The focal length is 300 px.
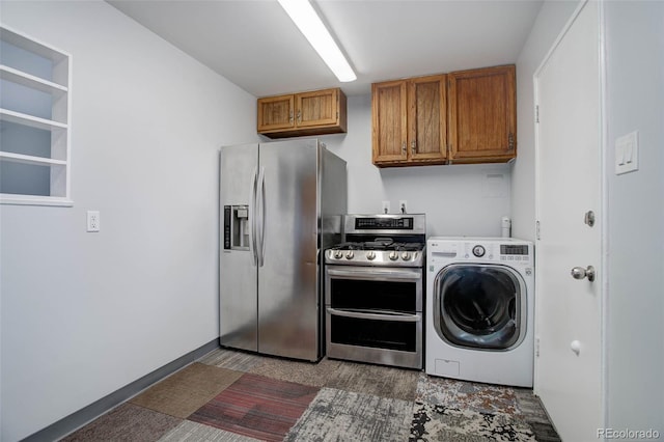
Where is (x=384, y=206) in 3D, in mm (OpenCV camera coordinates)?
(585, -156, 3377)

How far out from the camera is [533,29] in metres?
2.16

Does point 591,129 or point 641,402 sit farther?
point 591,129

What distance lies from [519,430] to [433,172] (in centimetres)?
228

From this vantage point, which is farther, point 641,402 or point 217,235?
point 217,235

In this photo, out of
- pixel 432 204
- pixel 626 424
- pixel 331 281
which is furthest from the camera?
pixel 432 204

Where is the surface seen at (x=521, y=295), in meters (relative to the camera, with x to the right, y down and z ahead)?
(1.36, 0.53, 2.17)

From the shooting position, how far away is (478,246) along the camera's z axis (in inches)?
88.8

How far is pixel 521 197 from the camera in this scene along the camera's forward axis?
8.39 feet

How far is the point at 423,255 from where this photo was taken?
2.57 metres

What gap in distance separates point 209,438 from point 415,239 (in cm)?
233

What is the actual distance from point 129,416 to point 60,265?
100 cm

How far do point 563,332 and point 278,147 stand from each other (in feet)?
7.80

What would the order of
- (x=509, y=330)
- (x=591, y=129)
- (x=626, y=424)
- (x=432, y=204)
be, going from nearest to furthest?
(x=626, y=424) < (x=591, y=129) < (x=509, y=330) < (x=432, y=204)

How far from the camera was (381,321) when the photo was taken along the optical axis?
2.55 meters

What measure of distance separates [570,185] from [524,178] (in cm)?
101

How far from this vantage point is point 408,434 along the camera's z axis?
1697 millimetres

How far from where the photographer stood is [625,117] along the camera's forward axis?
1.05 m

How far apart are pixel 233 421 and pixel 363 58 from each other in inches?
113

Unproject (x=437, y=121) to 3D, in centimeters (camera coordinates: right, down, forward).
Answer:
(100, -94, 287)

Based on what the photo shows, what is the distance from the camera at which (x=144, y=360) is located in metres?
2.17

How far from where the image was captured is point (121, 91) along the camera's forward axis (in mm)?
2037

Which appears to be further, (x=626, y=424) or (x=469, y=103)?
(x=469, y=103)
